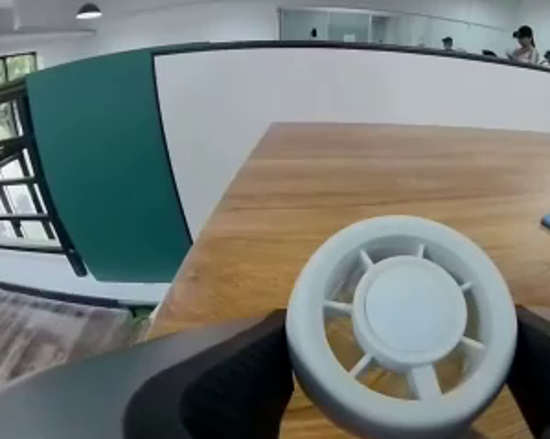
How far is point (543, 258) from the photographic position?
0.685ft

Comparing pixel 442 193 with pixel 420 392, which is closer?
pixel 420 392

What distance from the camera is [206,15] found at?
16.867ft

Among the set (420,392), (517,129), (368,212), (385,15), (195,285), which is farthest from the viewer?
(385,15)

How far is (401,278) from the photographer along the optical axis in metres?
0.091

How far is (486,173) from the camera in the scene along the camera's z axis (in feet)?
1.314

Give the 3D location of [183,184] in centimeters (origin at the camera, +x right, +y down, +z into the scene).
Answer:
(-30.3, -10.8, 96.2)

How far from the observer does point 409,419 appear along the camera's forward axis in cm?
6.9

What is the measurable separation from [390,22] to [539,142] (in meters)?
5.762

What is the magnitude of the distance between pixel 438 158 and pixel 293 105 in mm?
454

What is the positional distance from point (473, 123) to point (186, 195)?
98.6 cm

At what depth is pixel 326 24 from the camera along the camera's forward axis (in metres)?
4.894

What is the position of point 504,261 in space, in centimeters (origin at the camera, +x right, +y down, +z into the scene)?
(23.0, 5.5, 22.3)

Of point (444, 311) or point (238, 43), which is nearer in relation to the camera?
point (444, 311)

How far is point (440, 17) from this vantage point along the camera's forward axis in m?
4.185

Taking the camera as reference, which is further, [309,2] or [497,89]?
[309,2]

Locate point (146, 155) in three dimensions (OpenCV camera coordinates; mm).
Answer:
(-428, -194, 938)

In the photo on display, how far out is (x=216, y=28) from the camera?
17.290ft

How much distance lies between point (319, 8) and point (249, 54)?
5.504 meters

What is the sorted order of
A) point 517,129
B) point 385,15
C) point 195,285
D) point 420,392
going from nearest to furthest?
point 420,392
point 195,285
point 517,129
point 385,15

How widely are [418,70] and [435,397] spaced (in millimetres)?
830

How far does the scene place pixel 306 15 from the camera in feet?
16.002
